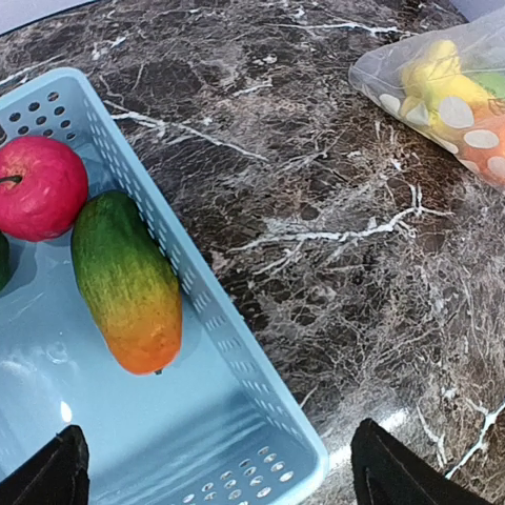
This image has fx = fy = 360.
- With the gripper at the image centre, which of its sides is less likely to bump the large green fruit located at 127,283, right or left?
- Right.
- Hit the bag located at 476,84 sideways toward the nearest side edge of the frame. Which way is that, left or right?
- Right.
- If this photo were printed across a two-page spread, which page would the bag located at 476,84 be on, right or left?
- Right.
